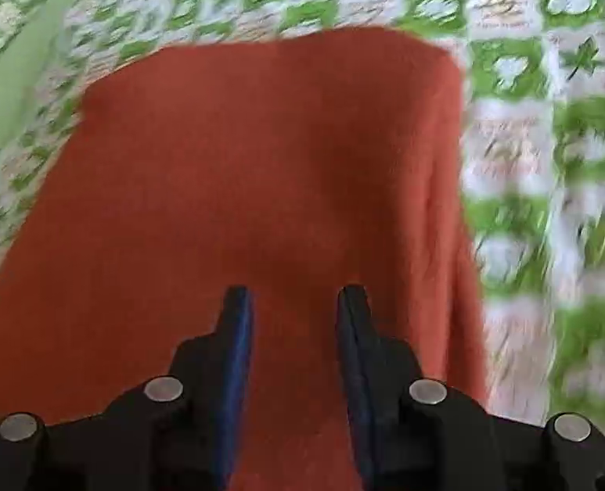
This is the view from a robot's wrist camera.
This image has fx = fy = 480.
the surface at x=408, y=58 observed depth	17.3 centimeters
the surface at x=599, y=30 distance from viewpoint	19.2 centimeters
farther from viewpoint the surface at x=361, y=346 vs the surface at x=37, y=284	The surface at x=37, y=284
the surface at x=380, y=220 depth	14.8 centimeters
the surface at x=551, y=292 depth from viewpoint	15.7 centimeters
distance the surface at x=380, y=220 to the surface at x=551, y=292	7.1 centimeters
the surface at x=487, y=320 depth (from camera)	16.6 centimeters
